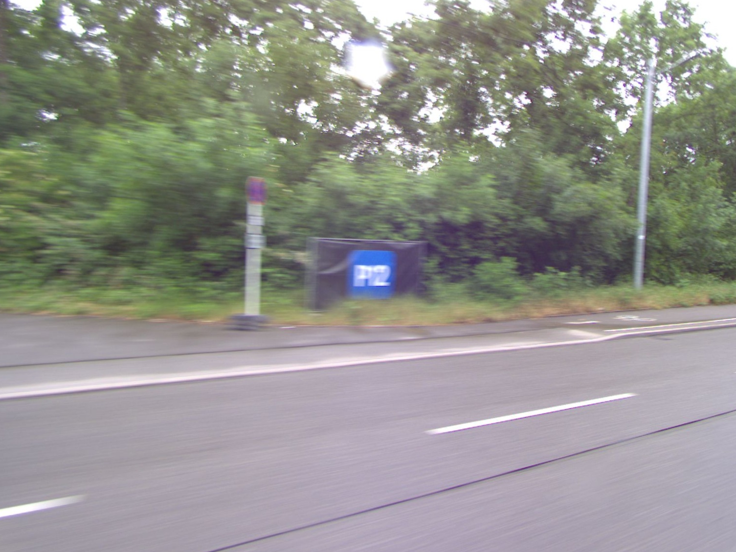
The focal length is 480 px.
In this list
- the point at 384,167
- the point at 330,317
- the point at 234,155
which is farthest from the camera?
the point at 384,167

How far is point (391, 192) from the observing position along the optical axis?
13712 mm

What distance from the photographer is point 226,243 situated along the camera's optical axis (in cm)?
1282

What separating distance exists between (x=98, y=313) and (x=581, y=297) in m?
13.7

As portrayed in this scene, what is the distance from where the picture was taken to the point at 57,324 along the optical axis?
9909 mm

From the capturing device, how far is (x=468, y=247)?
15.2 metres

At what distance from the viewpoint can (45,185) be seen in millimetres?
14765

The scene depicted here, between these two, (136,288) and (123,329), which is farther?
(136,288)

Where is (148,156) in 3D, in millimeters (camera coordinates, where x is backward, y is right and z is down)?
(-10967, -4784, -2521)

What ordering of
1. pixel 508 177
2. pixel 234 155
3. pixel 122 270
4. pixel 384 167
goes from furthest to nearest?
pixel 508 177 → pixel 384 167 → pixel 122 270 → pixel 234 155

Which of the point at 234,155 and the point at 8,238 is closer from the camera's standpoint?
the point at 234,155

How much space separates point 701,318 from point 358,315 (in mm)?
10364

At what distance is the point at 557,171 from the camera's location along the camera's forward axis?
562 inches

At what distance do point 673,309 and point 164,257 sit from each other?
51.8ft

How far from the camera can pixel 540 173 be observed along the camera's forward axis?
1517 cm

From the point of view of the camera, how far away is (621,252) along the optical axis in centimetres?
2008

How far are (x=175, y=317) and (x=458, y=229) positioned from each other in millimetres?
8224

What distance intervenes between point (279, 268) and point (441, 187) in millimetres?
5166

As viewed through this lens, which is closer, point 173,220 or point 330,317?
point 330,317

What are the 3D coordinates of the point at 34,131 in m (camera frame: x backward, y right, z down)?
(-16.10, -10.49, -4.41)

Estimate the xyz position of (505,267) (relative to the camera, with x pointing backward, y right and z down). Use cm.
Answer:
(-1402, 409, -25)

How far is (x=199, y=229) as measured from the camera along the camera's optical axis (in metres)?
13.5

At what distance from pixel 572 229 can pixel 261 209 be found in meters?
10.6
